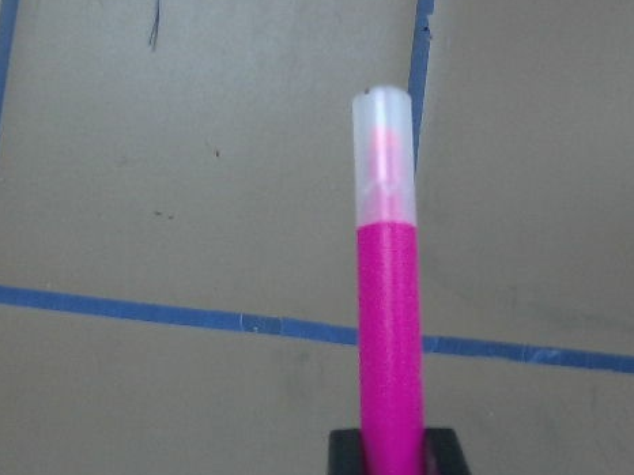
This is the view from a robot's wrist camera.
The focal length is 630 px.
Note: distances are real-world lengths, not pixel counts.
spatial distance pixel x=595, y=138 to pixel x=61, y=104: 310 millimeters
viewer distance to pixel x=595, y=138: 366 millimeters
3D dist pixel x=461, y=263 to pixel x=572, y=36: 151 millimeters
